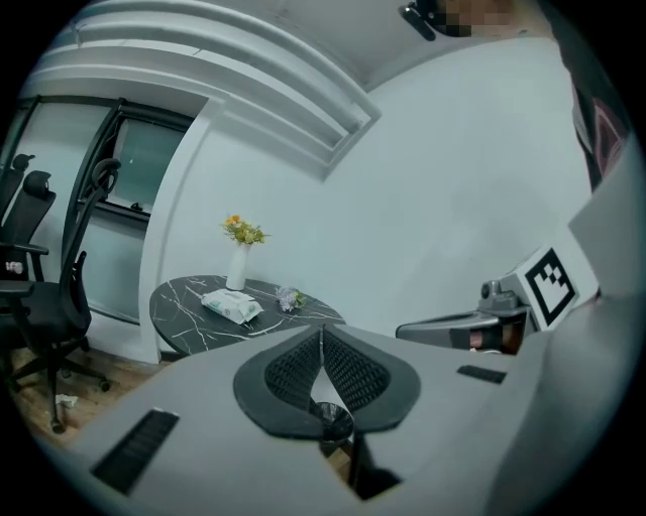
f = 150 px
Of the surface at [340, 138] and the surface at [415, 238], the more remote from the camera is the surface at [340, 138].
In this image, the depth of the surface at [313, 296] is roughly 1021 millimetres.
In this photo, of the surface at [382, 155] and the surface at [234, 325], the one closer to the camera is the surface at [234, 325].
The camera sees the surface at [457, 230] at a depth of 438 millimetres.
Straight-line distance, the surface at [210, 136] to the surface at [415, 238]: 1305 millimetres.
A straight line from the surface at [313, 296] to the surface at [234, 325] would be 665 millimetres long.
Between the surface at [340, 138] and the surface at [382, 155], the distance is 622 millimetres.
